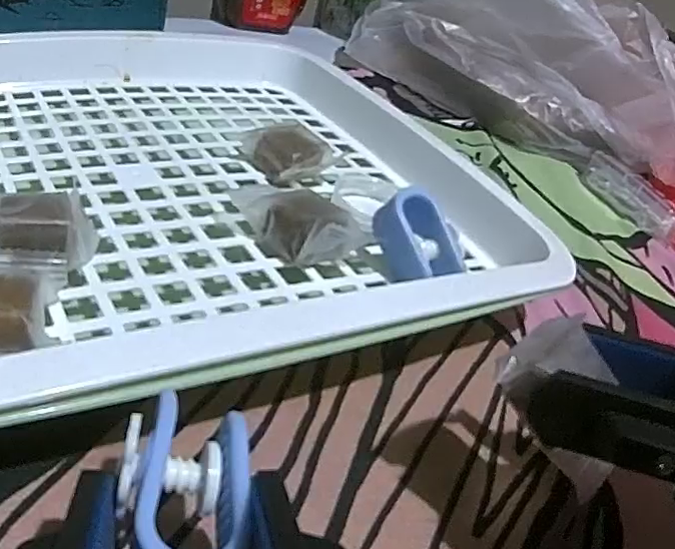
Find the depth of point x=308, y=213.
1: 0.12 meters 2: 0.22 meters 3: 0.80 meters 4: 0.42 meters
Answer: 2
Tell me the distance from the camera to point x=97, y=418.
1: 0.29 meters 2: 0.16 meters
Answer: 2
what depth is point x=157, y=3 at
1: 0.13 meters 2: 0.81 meters 3: 0.44 meters 4: 0.24 meters
Answer: 3
How far away from the viewer does point x=82, y=388 sit?
1: 0.06 meters 2: 0.09 meters 3: 0.12 meters
Answer: 3
